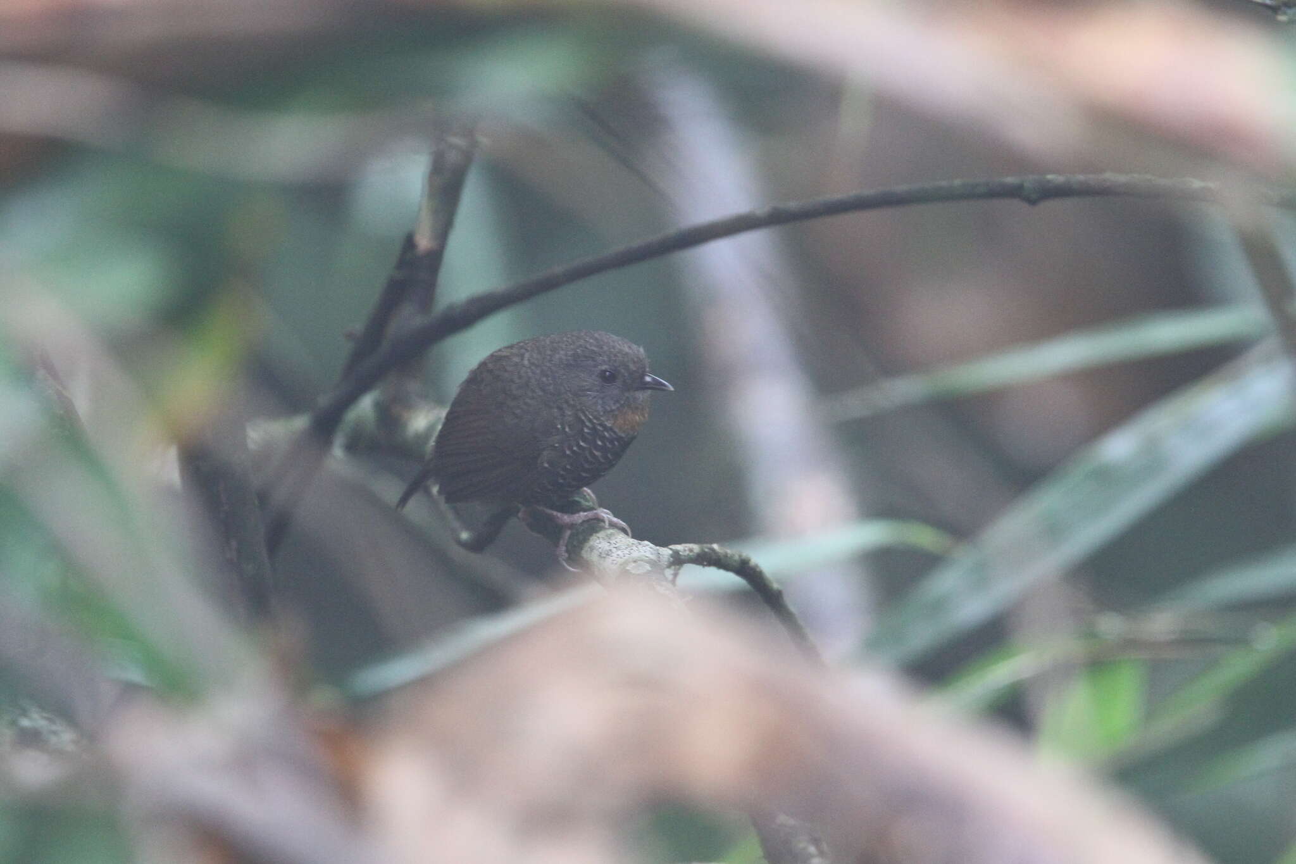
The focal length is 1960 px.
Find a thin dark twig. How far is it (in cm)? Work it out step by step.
Location: (383, 319)
Edge pixels: (270, 552), (472, 128)
Span in the image = sqrt((472 - 270)**2 + (552 - 128)**2) = 470 px
Actual span ~ 12.6 cm
Depth = focal length * actual span / span in the image = 1960 * 12.6 / 470 = 52.5 cm
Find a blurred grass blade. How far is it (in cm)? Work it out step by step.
Location: (1058, 357)
Edge pixels: (824, 408), (1264, 315)
Span in the image = sqrt((1264 - 824)**2 + (408 - 315)**2) = 450 px
Actual span ~ 18.5 cm
Depth = focal length * actual span / span in the image = 1960 * 18.5 / 450 = 80.6 cm
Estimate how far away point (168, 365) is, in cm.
42.1
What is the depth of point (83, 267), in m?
0.43
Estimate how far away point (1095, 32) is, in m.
0.33
